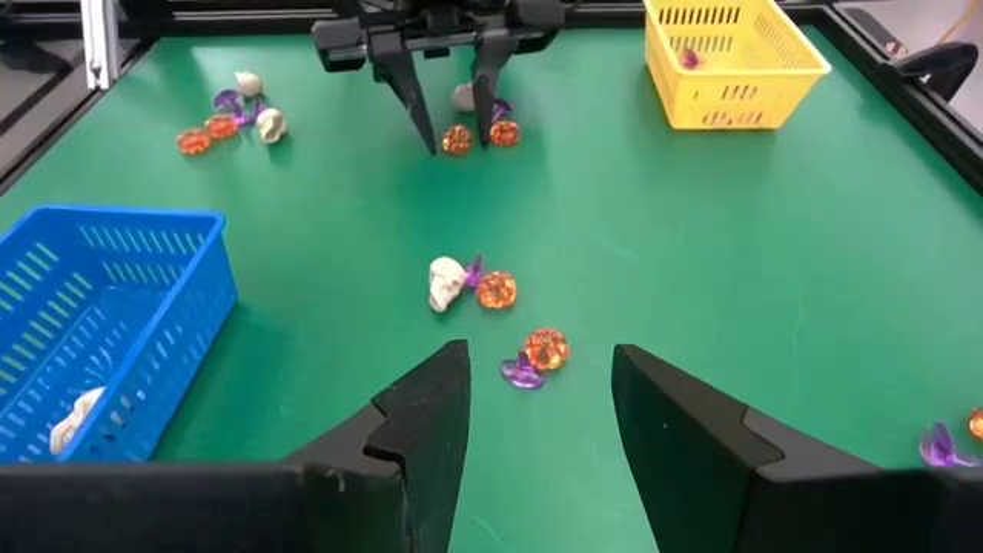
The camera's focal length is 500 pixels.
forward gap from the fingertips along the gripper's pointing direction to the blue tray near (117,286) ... 184 mm
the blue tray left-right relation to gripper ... left
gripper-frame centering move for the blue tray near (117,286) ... 243 mm to the left, 54 mm down
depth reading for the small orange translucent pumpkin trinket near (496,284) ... 298 mm
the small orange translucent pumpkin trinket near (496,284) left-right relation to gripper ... left
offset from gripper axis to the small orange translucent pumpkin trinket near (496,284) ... 11 mm to the left, 52 mm down
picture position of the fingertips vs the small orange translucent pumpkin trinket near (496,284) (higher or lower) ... lower
